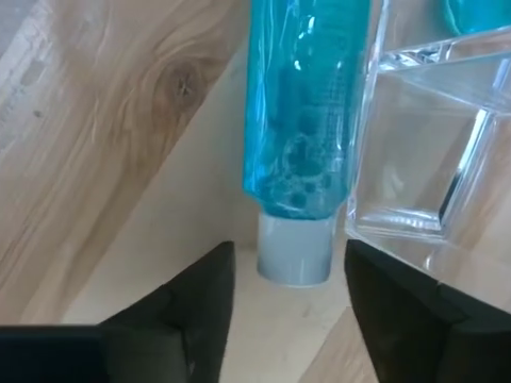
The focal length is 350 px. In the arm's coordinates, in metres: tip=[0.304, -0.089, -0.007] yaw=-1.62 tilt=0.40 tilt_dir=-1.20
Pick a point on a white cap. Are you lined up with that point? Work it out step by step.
White cap: at (295, 239)
Where the gripper would land: (295, 254)
Gap right in the image ~ -0.005 m
Gap up in the image ~ 0.009 m
Image right, in the arm's axes = (cos(yaw), sin(yaw)) = (cos(-1.62), sin(-1.62)) = (-0.049, -0.999)
Image up, in the arm's axes = (-sin(yaw), cos(yaw)) = (0.999, -0.049)
Move = gap right * image right + gap up * image up = -0.005 * (-0.049, -0.999) + 0.009 * (0.999, -0.049) = (0.009, 0.005) m
New position = tip + move = (0.304, -0.089) + (0.009, 0.005) = (0.313, -0.084) m
Length of the move = sqrt(0.009**2 + 0.005**2) = 0.010 m
Lined up (within 0.02 m)? 0.010 < 0.02, so yes
